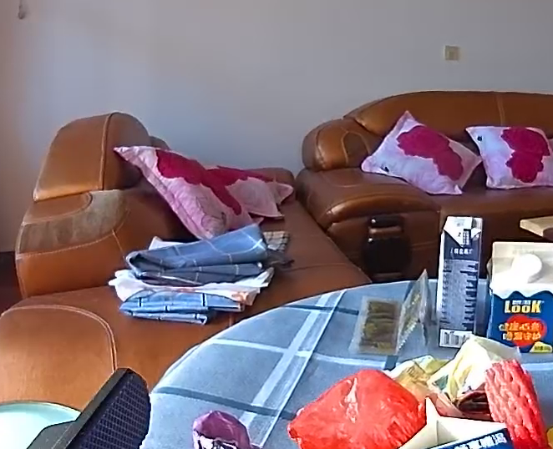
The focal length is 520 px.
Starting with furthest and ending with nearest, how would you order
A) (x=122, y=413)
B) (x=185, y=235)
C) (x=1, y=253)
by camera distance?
(x=1, y=253) → (x=185, y=235) → (x=122, y=413)

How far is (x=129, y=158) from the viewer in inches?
66.57

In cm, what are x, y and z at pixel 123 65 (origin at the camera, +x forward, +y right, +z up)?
(264.1, -85.4, 85.4)

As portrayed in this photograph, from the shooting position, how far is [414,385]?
12.48 inches

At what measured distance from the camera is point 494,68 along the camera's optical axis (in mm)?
2910

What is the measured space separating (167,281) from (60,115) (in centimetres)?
188.6

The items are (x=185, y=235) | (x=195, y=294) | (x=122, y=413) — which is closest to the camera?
(x=122, y=413)

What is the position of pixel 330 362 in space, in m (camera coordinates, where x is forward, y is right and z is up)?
(0.491, 0.051, -0.135)

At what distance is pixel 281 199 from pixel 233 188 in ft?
1.178

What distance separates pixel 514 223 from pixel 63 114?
2.358 metres

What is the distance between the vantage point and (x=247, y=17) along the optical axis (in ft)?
8.800

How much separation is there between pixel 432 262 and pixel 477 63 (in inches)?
59.91

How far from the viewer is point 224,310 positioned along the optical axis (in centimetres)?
112.3

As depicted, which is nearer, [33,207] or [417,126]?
[33,207]

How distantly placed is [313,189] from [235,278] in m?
1.190

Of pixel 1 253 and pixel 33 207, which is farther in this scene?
pixel 1 253

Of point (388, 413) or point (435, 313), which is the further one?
point (435, 313)

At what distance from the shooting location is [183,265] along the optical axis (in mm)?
1222

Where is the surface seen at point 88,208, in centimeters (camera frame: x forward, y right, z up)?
(143.2, -55.0, 4.6)

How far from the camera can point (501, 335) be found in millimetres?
475

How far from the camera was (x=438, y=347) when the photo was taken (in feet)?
1.649

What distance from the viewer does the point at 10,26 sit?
2.486 metres

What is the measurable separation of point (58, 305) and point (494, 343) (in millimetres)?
1122
